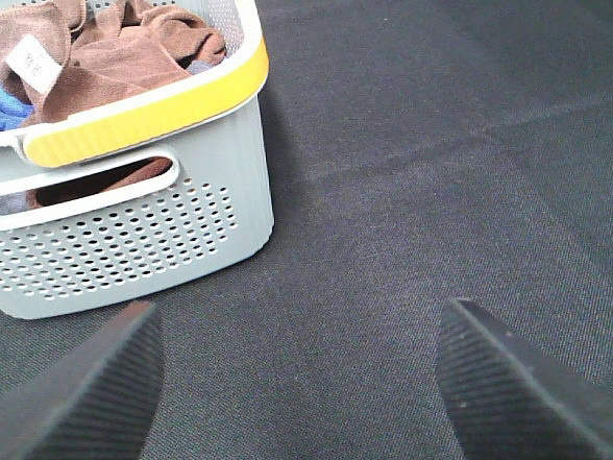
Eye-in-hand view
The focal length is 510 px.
depth to the reddish-brown towel located at (101, 52):
49.6 cm.
depth to point (323, 178):
48.6 cm.
depth to the grey perforated basket located at (113, 250):
35.7 cm.
depth to point (276, 401):
36.3 cm.
depth to point (109, 165):
29.1 cm.
depth to point (523, 343):
9.9 cm.
point (505, 77) vs point (216, 109) nearer:
Point (216, 109).
viewer distance to point (356, 166):
49.3 cm.
